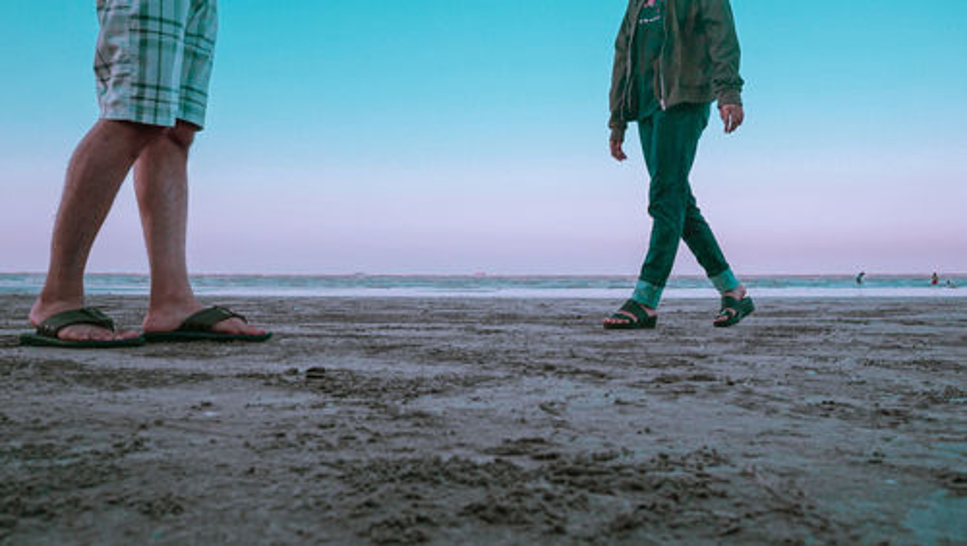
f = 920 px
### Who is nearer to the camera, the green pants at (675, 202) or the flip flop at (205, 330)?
the flip flop

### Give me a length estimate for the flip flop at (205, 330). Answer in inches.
11.8 inches

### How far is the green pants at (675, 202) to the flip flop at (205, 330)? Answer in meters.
1.579 meters

